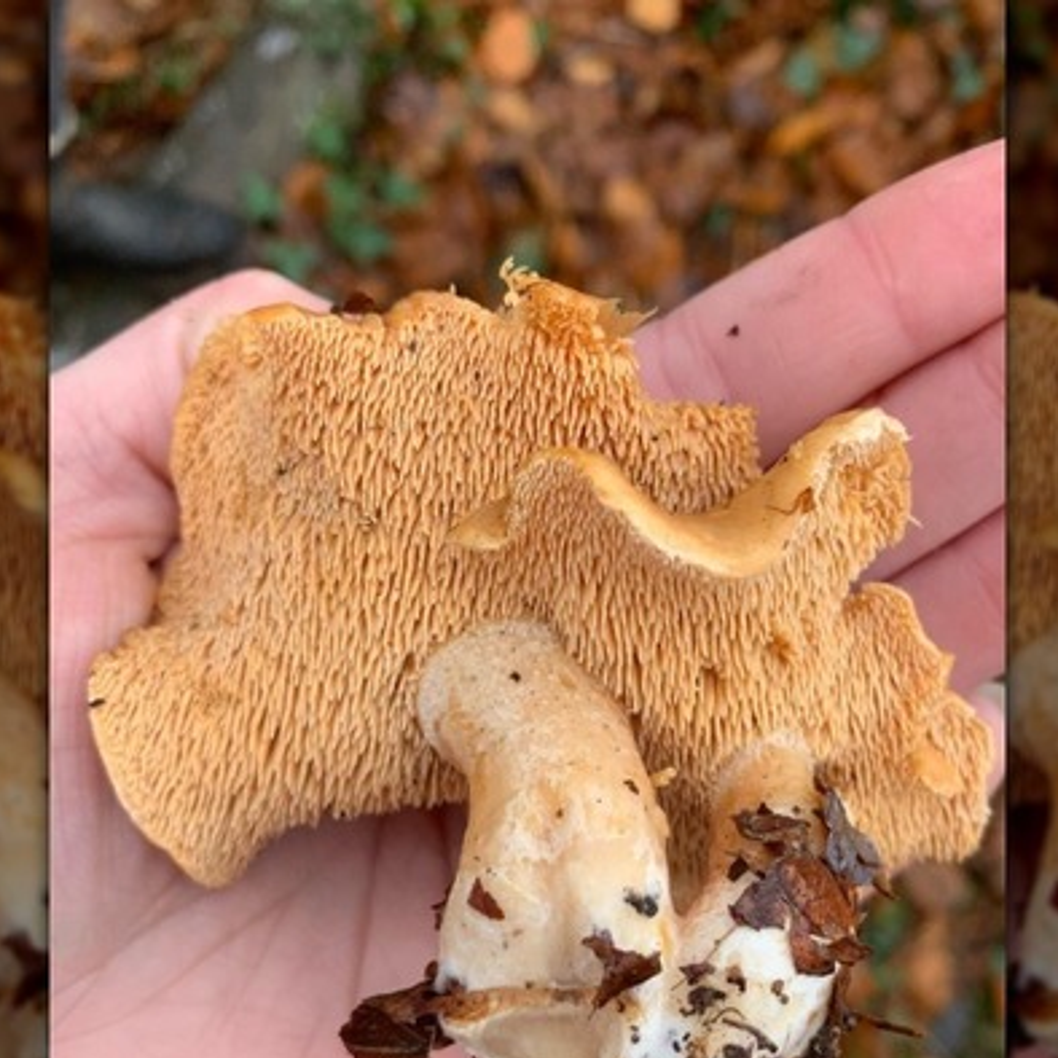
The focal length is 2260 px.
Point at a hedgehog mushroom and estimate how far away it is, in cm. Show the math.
Position in the image: (549, 683)
Edges: (194, 385), (855, 949)
Size in the image = √((855 − 194)² + (949 − 385)²) = 869 px
Real size ≈ 9.2 cm
Depth = focal length × real size ÷ size in the image = 2260 × 9.2 ÷ 869 = 23.9 cm
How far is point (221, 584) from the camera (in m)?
0.249
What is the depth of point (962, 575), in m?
0.277
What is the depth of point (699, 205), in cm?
29.4
